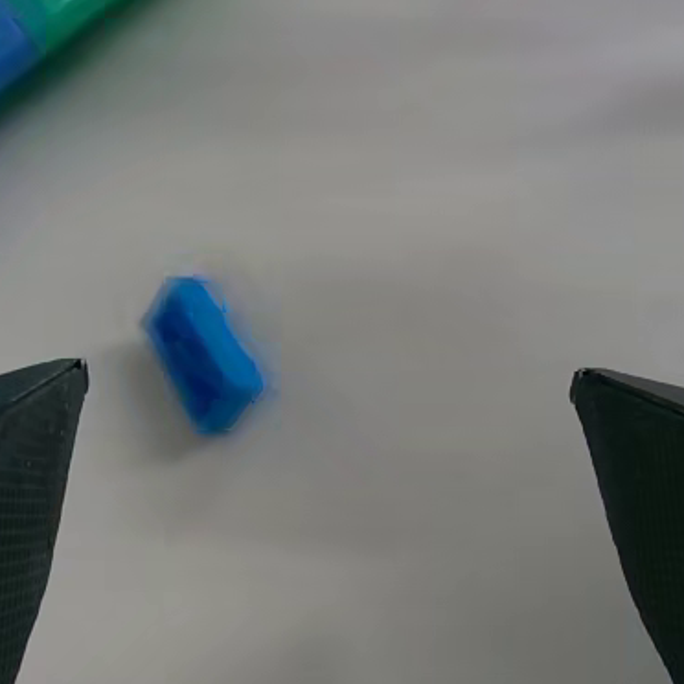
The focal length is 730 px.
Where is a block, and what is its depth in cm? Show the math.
Location: (205, 355)
Edge pixels: (164, 372), (237, 333)
Span in pixels = sqrt((237 - 164)^2 + (372 - 333)^2) = 83 px
Real span ≈ 1.8 cm
Distance = focal length * real span / span in pixels = 730 * 1.8 / 83 = 15.8 cm
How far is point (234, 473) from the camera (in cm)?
14.3
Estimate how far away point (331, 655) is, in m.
0.12
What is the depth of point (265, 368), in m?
0.16
